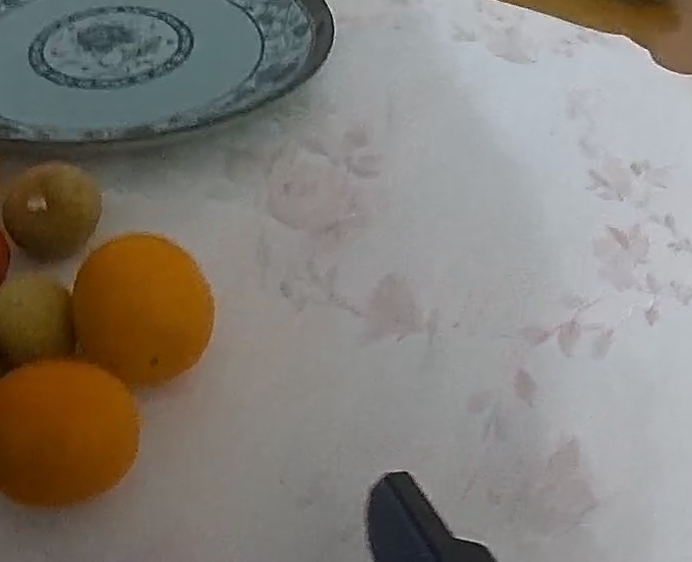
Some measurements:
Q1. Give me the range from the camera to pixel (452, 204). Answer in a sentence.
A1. Relative to the camera, pixel (452, 204) sits at a depth of 8.2 inches.

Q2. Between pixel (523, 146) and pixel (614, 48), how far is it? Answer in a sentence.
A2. In the real scene, pixel (614, 48) and pixel (523, 146) are separated by 5.7 inches, point to point.

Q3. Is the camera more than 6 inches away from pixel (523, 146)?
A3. Yes.

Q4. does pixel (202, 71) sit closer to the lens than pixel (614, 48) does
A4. Yes.

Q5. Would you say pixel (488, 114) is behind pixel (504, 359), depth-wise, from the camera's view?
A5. Yes.

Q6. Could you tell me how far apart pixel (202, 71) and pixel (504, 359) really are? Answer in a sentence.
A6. A string stretched from pixel (202, 71) to pixel (504, 359) would measure 5.8 inches.

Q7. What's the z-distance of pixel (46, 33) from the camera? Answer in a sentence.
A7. Seen from the camera, pixel (46, 33) lies at a depth of 9.1 inches.

